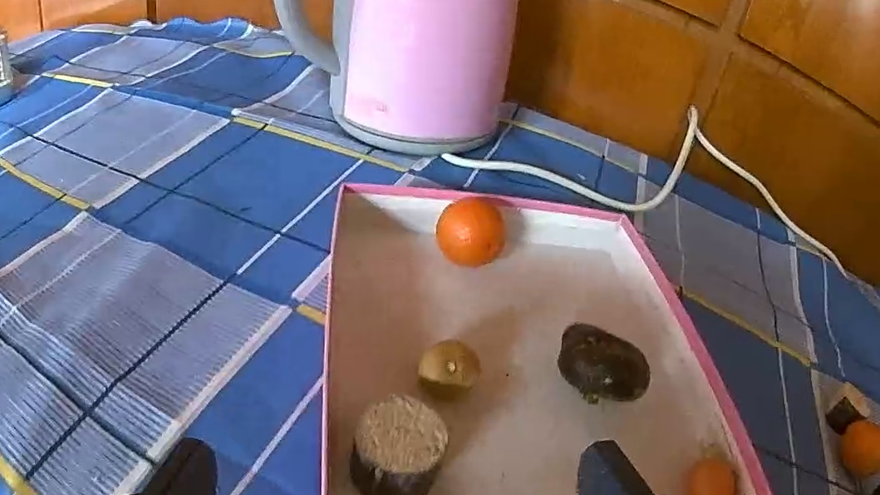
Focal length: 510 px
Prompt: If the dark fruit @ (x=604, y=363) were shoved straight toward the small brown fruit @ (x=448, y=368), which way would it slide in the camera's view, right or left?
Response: Left.

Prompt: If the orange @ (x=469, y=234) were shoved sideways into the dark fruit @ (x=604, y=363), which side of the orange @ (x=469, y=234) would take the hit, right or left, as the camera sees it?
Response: Right.

